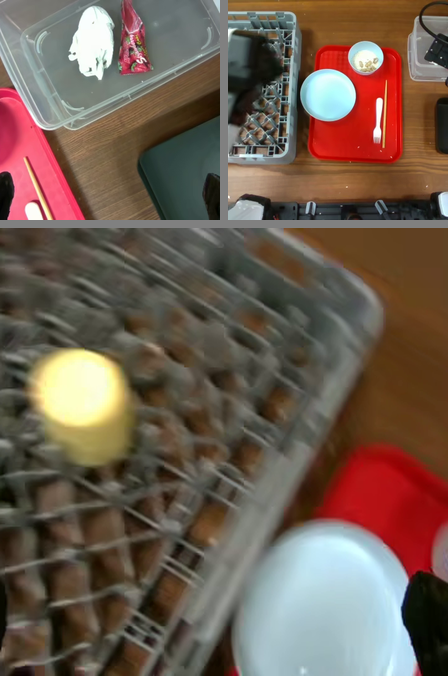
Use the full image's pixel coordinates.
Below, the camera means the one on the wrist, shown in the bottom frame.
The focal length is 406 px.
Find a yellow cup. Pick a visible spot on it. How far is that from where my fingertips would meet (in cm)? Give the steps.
Where the fingertips would meet: at (201, 595), depth ≈ 9.5 cm
Yellow cup: at (82, 403), depth ≈ 27.5 cm
Ahead = object depth - fingertip depth = 27.5 - 9.5 = 18.0 cm
Right of the fingertips ≈ -8.2 cm
Down from the fingertips ≈ -6.7 cm
Distance = √(ahead² + right² + down²) = √(18.0² + (-8.2)² + (-6.7)²) = 20.9 cm
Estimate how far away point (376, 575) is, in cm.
40.1
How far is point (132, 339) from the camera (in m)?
0.407
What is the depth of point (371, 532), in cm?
41.6
